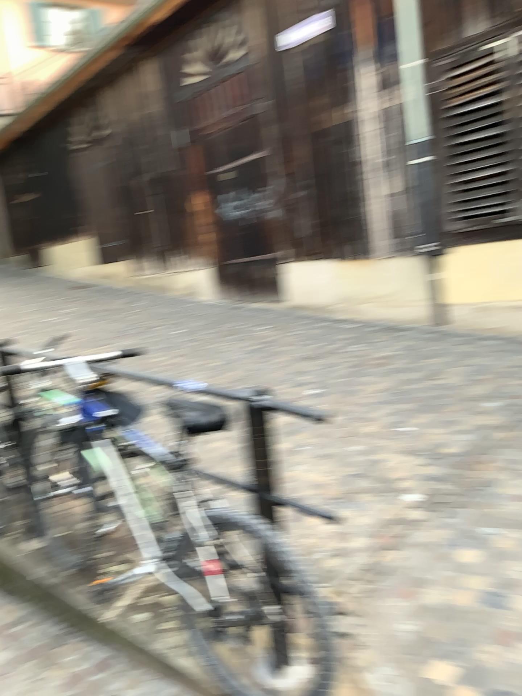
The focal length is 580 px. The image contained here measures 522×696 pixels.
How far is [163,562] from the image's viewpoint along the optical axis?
201cm

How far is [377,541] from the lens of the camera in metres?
2.66

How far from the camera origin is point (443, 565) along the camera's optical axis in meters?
2.44

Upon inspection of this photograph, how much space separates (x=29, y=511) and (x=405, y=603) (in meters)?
1.78

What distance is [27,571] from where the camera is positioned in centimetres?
270

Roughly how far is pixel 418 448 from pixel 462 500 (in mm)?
644

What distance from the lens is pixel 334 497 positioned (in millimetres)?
3082

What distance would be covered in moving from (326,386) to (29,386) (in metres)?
2.73

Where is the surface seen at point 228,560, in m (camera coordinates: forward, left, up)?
(2.10, 0.12, -0.77)

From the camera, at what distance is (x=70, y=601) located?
7.95ft

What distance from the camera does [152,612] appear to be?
2174 mm

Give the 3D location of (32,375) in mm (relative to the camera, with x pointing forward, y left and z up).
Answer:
(2711, 1070, -136)

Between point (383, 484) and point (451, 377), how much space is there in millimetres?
1962

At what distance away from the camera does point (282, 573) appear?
1895 millimetres

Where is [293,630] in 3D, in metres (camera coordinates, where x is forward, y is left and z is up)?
(1.95, -0.11, -0.95)

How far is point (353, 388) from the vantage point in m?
4.76

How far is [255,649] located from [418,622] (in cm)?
63
